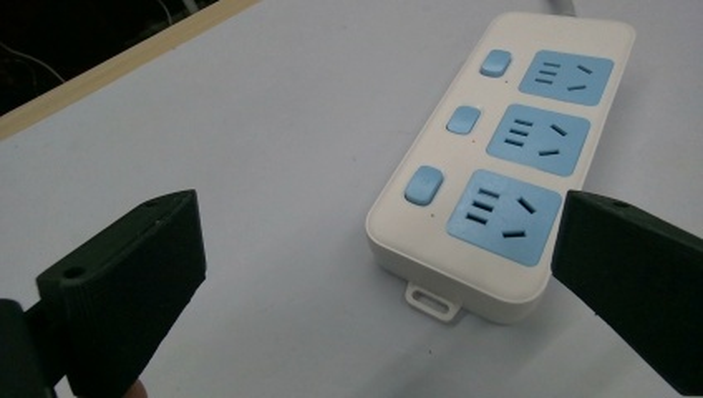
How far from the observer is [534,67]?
0.585ft

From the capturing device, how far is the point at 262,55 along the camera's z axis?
0.957 feet

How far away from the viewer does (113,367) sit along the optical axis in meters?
0.062

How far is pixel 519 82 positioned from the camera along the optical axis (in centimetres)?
17.5

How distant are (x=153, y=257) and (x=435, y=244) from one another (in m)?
0.097

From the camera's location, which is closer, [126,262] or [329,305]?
[126,262]

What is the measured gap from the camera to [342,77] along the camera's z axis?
25.3cm

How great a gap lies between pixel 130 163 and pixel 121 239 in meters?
0.212

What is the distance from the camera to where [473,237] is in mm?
134

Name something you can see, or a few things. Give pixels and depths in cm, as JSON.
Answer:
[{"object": "strip", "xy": [498, 156], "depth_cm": 15.2}, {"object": "switch", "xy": [423, 183], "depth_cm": 15.0}]

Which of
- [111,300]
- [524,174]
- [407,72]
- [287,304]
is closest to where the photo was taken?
[111,300]

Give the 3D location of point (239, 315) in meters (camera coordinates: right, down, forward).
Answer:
(-0.052, 0.055, 0.167)

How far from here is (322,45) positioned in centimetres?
28.1

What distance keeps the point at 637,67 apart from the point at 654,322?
0.196 metres

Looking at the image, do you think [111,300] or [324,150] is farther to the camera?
[324,150]

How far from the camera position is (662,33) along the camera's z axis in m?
0.212

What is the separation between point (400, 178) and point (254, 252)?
0.085 m

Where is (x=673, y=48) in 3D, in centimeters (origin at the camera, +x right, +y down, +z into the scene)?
(18.5, -8.5, 20.4)
